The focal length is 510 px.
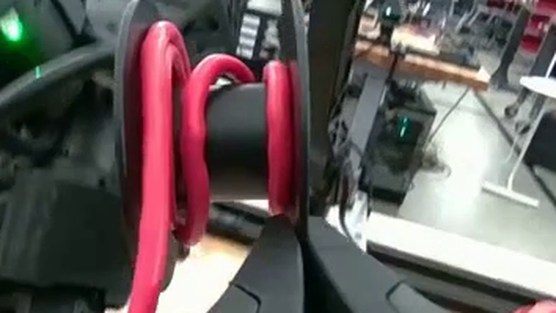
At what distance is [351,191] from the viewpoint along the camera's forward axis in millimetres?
587

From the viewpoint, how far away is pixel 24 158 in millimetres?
196

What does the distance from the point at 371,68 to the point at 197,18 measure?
6.140 feet

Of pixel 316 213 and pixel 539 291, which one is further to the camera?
pixel 539 291

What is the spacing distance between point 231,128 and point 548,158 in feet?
13.595

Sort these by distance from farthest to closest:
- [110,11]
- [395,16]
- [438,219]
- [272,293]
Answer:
[438,219]
[395,16]
[110,11]
[272,293]

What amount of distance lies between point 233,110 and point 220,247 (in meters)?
0.508

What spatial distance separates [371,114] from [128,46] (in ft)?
7.094

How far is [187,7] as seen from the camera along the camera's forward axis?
265mm

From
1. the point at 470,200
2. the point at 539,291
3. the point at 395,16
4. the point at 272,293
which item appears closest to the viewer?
the point at 272,293

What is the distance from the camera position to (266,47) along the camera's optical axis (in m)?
2.160

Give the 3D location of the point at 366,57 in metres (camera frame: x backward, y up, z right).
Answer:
(-2.028, 0.390, 0.345)

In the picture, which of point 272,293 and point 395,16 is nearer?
point 272,293

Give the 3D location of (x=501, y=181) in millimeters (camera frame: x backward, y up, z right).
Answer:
(-3400, -162, 1448)

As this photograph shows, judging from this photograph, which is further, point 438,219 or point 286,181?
point 438,219

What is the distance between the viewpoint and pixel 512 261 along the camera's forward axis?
2.344ft

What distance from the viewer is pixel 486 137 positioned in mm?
4238

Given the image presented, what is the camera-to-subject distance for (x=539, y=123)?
3.726m

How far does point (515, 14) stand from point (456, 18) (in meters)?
0.572

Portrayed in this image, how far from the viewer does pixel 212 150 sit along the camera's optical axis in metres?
0.104

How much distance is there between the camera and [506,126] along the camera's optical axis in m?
4.611

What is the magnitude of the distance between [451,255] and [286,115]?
0.643 metres

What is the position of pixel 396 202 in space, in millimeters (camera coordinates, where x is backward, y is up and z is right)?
(-2699, -237, 612)
